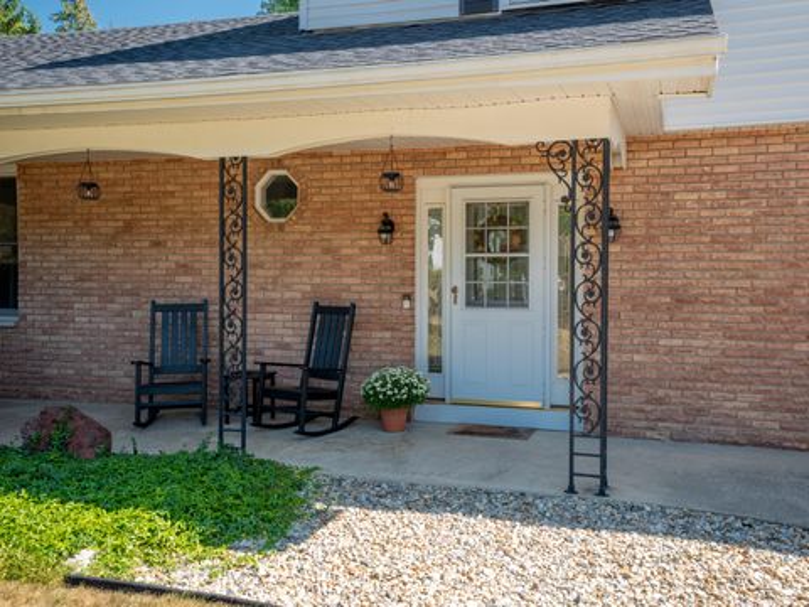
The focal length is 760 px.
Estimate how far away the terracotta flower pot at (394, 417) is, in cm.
684.0
